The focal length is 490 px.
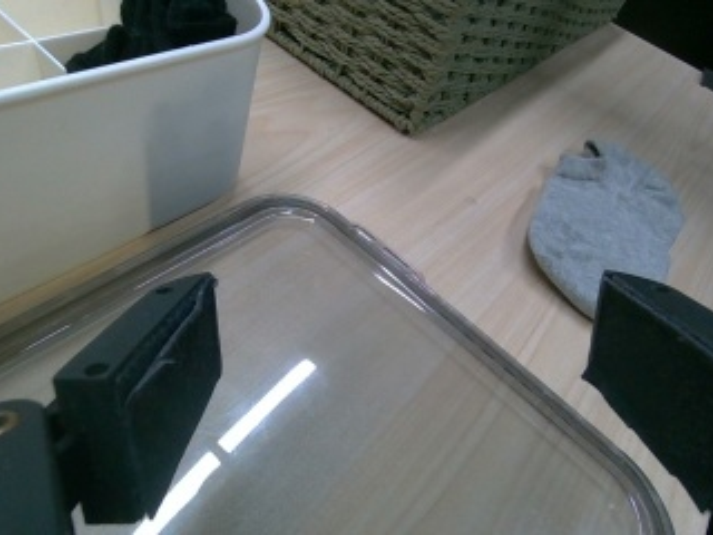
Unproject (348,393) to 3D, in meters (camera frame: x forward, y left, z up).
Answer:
(0.168, 0.003, -0.044)

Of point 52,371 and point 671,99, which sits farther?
point 671,99

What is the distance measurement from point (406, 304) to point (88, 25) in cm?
20.9

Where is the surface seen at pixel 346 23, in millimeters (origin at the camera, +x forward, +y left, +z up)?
(264, 5, 134)

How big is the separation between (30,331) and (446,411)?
0.141 metres

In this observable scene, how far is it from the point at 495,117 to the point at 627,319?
25.9 centimetres

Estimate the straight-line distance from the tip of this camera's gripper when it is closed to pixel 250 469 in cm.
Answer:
7.5

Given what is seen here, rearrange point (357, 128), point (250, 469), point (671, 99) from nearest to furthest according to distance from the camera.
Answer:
point (250, 469) < point (357, 128) < point (671, 99)

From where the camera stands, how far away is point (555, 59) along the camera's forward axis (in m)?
0.398

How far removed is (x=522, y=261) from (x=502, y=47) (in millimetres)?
147

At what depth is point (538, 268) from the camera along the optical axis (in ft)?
0.772

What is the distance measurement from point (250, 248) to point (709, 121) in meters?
0.414

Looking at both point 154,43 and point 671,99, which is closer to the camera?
point 154,43

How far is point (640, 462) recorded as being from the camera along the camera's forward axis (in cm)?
18.2

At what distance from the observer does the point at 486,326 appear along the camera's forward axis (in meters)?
0.205

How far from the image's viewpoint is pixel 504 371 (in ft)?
0.622

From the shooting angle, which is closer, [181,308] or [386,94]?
[181,308]

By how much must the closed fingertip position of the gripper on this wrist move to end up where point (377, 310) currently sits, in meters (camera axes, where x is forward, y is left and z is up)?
(0.080, 0.002, -0.010)

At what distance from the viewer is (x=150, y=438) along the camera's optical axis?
2.70 inches

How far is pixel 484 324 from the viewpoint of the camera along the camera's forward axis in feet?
0.673

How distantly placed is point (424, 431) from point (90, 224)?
132mm

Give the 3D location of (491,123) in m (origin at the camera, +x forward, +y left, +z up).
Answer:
(0.309, -0.086, 0.092)

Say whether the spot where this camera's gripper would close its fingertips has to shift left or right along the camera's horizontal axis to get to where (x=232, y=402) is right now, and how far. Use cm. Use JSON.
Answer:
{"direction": "left", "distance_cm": 5.0}

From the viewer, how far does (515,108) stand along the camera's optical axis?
1.081 feet

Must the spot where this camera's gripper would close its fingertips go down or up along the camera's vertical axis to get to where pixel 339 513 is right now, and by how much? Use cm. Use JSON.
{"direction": "down", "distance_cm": 6.6}

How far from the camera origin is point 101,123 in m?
0.134

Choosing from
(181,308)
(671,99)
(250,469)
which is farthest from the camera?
(671,99)
